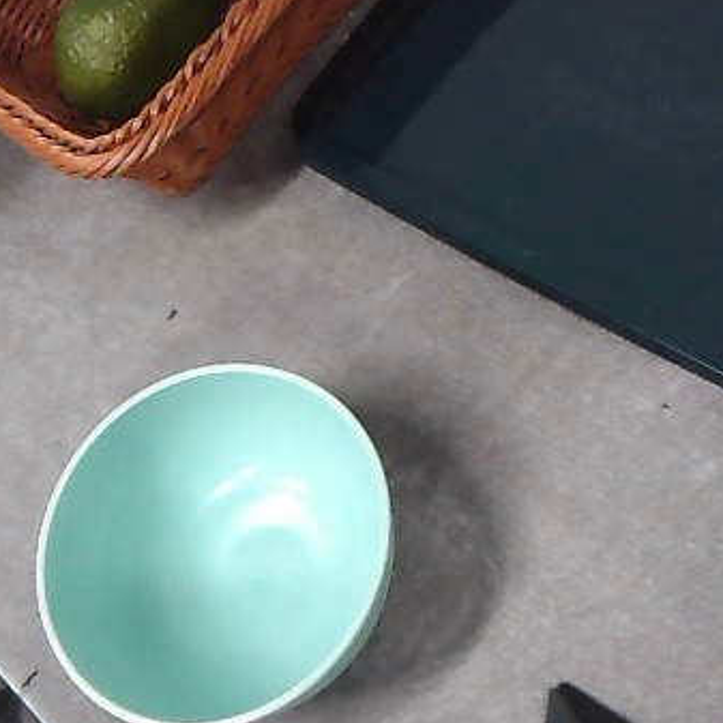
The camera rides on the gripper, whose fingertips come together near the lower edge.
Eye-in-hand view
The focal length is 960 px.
Where's the green avocado seen at (129, 28) relative to the claw, left or right? Left
From the wrist camera, does the teal bowl seen at (215, 541) show up left or right of the gripper? Left
With 50 centimetres more along my pointing direction, would I still be short of the green avocado seen at (129, 28)? Return a boolean. False
Please estimate how far the teal bowl seen at (215, 541) lies ahead of the gripper tips along its pointing axis. A rough figure will do. Say it as you would aloud. Twenty-three centimetres
